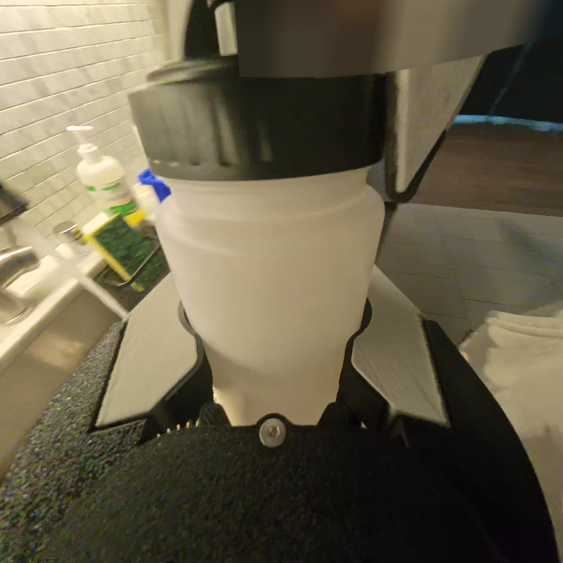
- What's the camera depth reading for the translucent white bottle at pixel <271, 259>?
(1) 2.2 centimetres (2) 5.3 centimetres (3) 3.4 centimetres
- (2)
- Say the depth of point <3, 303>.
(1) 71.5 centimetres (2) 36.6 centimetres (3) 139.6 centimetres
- (2)
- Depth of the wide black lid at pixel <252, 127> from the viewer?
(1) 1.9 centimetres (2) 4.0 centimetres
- (2)
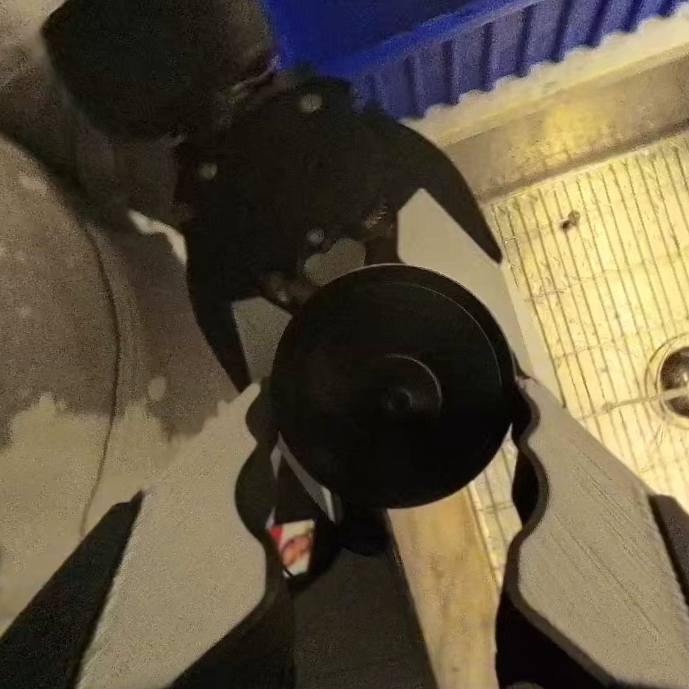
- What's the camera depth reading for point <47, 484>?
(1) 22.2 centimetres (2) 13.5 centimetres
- (1)
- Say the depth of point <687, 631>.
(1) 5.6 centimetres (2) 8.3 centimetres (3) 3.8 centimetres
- (1)
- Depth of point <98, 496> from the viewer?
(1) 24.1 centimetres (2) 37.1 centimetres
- (1)
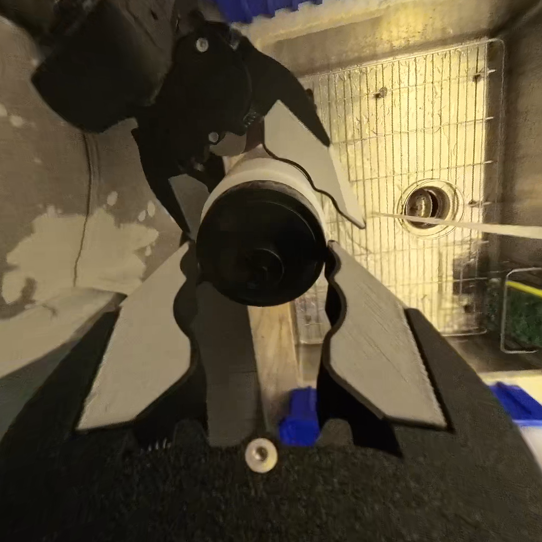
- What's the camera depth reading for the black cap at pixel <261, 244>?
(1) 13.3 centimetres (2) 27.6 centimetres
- (1)
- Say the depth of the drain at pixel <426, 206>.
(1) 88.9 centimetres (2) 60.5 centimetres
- (2)
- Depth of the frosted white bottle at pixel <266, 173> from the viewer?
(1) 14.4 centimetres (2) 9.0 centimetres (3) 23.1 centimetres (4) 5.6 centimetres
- (1)
